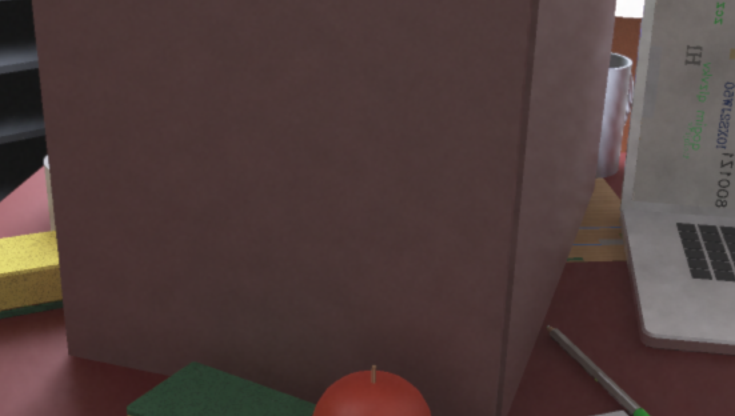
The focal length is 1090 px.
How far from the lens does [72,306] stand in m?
0.734

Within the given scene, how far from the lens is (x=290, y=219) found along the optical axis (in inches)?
25.79

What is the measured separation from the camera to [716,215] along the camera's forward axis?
97.9cm

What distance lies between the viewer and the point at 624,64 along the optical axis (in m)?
1.093

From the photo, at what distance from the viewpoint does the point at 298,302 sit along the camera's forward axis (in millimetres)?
675

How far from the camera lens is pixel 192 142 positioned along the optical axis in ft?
2.155

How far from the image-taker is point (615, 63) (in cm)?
110.6

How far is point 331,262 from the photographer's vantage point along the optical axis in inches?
25.85

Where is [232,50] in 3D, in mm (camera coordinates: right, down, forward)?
(-77, -90, 626)

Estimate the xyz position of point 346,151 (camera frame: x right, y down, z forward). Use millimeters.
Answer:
(-12, -33, 627)

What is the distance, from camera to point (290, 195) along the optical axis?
649 millimetres

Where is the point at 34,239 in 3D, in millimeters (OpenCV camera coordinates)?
(-256, 24, 840)
